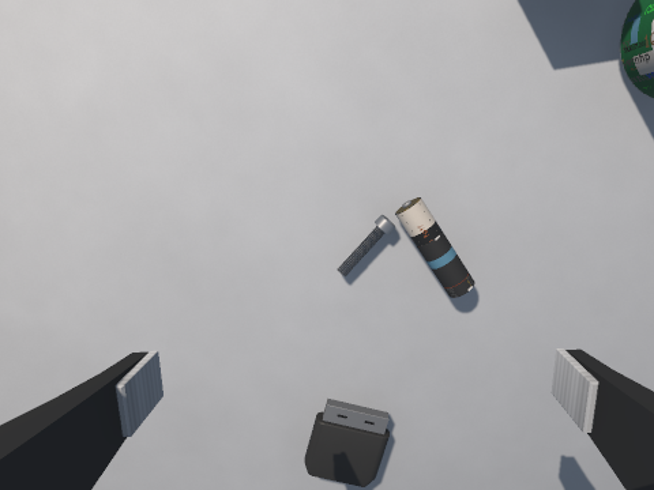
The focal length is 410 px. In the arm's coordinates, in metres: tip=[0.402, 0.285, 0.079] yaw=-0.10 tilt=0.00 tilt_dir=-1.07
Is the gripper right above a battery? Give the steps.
Battery: at (435, 248)
Where the gripper would land: (357, 263)
Offset right in the picture: about 0.035 m
Offset up in the picture: about 0.011 m
Picture right, in the arm's axes = (cos(yaw), sin(yaw)) = (cos(-0.10), sin(-0.10)) = (0.995, -0.100)
Picture up, in the arm's axes = (-sin(yaw), cos(yaw)) = (0.100, 0.995)
Move = offset right * picture right + offset up * picture up = 0.035 * (0.995, -0.100) + 0.011 * (0.100, 0.995) = (0.036, 0.007) m
Goal = tip + move = (0.402, 0.285) + (0.036, 0.007) = (0.438, 0.292) m
Length of the move = sqrt(0.036^2 + 0.007^2) = 0.037 m
Lined up (within 0.02 m)? 0.037 >= 0.02, so no
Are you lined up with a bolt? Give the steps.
Bolt: at (367, 244)
Where the gripper would land: (357, 263)
Offset right in the picture: about 0.004 m
Offset up in the picture: about 0.011 m
Picture right, in the arm's axes = (cos(yaw), sin(yaw)) = (cos(-0.10), sin(-0.10)) = (0.995, -0.100)
Picture up, in the arm's axes = (-sin(yaw), cos(yaw)) = (0.100, 0.995)
Move = offset right * picture right + offset up * picture up = 0.004 * (0.995, -0.100) + 0.011 * (0.100, 0.995) = (0.005, 0.011) m
Goal = tip + move = (0.402, 0.285) + (0.005, 0.011) = (0.407, 0.296) m
Length of the move = sqrt(0.005^2 + 0.011^2) = 0.012 m
Lined up (within 0.02 m)? 0.012 < 0.02, so yes
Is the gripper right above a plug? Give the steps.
Plug: at (348, 443)
Where the gripper would land: (357, 263)
Offset right in the picture: about -0.005 m
Offset up in the picture: about -0.096 m
Picture right, in the arm's axes = (cos(yaw), sin(yaw)) = (cos(-0.10), sin(-0.10)) = (0.995, -0.100)
Picture up, in the arm's axes = (-sin(yaw), cos(yaw)) = (0.100, 0.995)
Move = offset right * picture right + offset up * picture up = -0.005 * (0.995, -0.100) + (-0.096) * (0.100, 0.995) = (-0.015, -0.095) m
Goal = tip + move = (0.402, 0.285) + (-0.015, -0.095) = (0.387, 0.190) m
Length of the move = sqrt((-0.015)^2 + (-0.095)^2) = 0.096 m
Lined up (within 0.02 m)? 0.096 >= 0.02, so no
